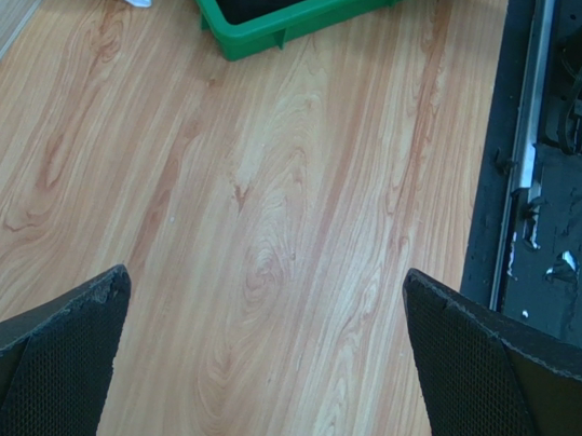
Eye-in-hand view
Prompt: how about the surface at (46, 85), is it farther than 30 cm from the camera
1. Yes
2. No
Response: 1

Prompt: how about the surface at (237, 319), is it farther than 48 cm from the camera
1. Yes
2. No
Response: 2

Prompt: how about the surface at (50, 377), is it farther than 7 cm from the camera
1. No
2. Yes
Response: 2

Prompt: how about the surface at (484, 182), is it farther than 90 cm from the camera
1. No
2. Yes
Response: 1

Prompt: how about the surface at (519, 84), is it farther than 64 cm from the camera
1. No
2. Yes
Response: 1

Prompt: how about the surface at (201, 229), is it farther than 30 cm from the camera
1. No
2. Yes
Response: 2

